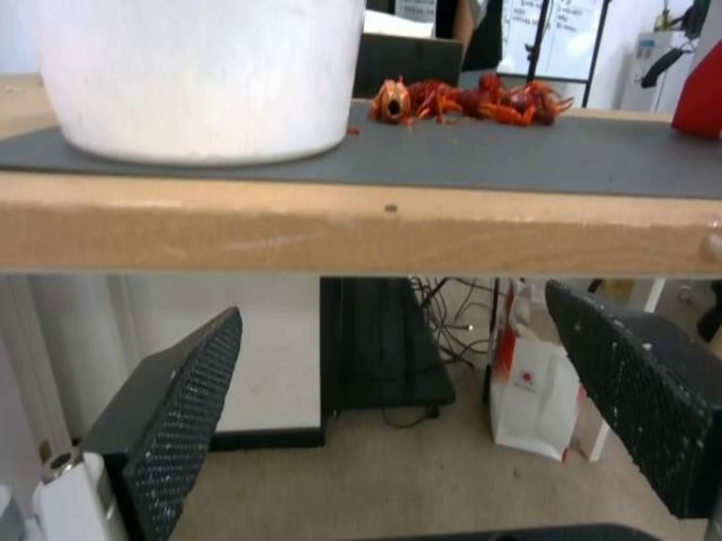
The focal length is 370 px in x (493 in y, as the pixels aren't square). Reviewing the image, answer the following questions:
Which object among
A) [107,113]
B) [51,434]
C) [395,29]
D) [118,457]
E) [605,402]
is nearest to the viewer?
[118,457]

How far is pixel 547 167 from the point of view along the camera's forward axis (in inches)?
10.30

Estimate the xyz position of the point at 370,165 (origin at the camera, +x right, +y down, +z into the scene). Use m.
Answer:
(0.006, -0.050, 0.229)

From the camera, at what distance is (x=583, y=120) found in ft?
1.749

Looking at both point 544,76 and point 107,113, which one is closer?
point 107,113

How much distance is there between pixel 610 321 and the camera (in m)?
0.090

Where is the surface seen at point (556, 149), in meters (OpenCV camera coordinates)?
(0.172, -0.082, 0.321)

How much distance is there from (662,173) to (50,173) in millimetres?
391

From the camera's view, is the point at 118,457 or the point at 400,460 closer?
the point at 118,457

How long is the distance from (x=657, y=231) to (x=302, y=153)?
0.631 ft

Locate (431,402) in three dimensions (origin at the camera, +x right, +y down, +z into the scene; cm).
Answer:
(22.7, 31.4, 118.4)

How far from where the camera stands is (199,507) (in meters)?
0.922

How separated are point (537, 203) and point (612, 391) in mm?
120

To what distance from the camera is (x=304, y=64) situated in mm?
197

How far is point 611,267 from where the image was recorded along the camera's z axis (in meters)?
0.185

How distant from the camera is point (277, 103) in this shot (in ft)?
0.645

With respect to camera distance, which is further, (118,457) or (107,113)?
(107,113)

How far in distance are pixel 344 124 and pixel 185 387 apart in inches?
7.73

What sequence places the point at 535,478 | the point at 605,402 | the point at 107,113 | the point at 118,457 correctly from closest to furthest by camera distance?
1. the point at 118,457
2. the point at 605,402
3. the point at 107,113
4. the point at 535,478

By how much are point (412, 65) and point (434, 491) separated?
82.2cm

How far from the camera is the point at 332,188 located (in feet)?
0.624

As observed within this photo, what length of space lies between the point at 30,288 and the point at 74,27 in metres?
0.844

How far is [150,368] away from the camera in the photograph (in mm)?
89
